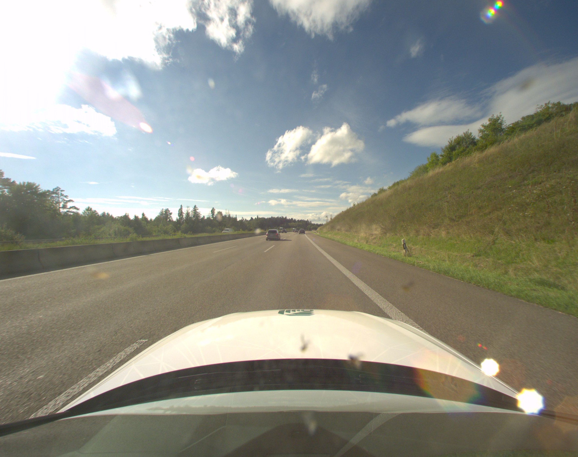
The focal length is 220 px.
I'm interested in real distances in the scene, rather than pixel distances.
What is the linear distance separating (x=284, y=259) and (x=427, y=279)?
20.1 ft

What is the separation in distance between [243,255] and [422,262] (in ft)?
29.8

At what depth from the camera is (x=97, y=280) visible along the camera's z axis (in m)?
6.60

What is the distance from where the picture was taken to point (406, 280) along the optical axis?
6.29m

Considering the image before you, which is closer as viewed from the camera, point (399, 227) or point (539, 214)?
point (539, 214)

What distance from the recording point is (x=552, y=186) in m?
9.86

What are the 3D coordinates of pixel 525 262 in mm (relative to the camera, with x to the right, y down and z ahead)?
(7796, 1176, 7254)

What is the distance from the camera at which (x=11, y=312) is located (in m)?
4.17

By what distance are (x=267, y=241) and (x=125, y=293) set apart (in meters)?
21.9

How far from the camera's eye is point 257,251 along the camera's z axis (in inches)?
599

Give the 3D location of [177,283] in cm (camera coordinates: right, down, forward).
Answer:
(-333, 158, 623)

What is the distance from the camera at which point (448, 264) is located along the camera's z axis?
7800 millimetres

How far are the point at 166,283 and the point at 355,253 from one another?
1038cm

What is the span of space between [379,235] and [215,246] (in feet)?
53.8

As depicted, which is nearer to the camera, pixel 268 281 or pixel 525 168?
pixel 268 281

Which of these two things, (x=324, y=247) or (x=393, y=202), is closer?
(x=324, y=247)

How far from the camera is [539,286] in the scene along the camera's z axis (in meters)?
5.07

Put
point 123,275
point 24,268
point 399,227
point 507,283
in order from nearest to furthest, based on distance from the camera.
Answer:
point 507,283 < point 123,275 < point 24,268 < point 399,227

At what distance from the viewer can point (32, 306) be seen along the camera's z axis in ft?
14.7

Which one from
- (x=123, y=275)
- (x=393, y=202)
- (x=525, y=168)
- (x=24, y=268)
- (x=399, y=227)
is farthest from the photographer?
(x=393, y=202)

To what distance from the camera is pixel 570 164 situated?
10.5m

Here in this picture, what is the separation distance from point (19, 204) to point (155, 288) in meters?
68.4

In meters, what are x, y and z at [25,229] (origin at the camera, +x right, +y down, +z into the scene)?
(-56.42, 0.53, 45.58)
